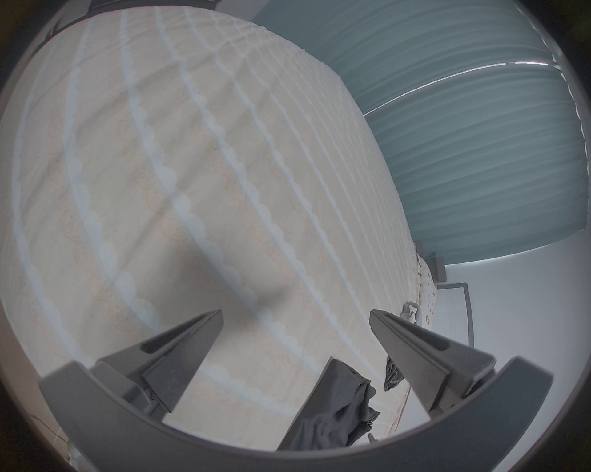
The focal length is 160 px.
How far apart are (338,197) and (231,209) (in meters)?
0.23

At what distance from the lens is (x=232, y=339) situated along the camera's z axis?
134 mm

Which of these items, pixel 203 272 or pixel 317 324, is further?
pixel 317 324

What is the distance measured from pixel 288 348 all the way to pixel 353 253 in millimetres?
226

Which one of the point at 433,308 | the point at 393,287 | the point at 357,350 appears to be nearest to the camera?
the point at 357,350

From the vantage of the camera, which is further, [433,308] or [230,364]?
[433,308]

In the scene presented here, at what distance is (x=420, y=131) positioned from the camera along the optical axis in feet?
2.95

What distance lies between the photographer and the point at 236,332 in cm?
13.8

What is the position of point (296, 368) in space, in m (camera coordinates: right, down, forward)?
(0.003, 0.179, 0.177)

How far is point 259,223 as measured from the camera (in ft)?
0.59

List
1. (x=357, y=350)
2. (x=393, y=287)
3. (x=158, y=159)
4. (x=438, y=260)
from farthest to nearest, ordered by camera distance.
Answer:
(x=438, y=260) → (x=393, y=287) → (x=357, y=350) → (x=158, y=159)

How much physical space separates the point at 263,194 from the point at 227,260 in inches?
3.59

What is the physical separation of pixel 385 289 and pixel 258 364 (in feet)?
1.44

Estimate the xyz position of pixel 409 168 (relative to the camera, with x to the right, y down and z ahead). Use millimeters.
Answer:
(975, -569, 1115)

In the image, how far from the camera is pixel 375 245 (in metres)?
0.43

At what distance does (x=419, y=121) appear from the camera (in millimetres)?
859

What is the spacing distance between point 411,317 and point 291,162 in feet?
2.36

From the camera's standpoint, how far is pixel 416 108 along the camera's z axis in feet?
2.66

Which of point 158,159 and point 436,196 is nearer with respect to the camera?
point 158,159

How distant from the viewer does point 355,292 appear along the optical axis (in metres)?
0.31

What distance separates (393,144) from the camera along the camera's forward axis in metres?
1.08

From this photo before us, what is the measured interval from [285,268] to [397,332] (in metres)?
0.15

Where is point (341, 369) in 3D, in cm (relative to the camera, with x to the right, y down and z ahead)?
(8.1, 22.8, 21.7)
